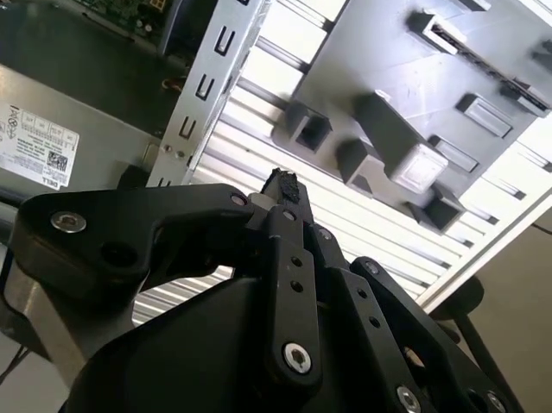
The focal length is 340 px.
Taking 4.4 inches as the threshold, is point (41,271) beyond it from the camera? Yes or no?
No
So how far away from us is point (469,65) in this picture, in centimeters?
30.4 centimeters
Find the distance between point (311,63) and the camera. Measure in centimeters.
31.0 centimeters
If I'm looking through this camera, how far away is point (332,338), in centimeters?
8.2 centimeters
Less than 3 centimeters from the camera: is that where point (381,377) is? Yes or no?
No
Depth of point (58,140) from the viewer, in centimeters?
18.6 centimeters
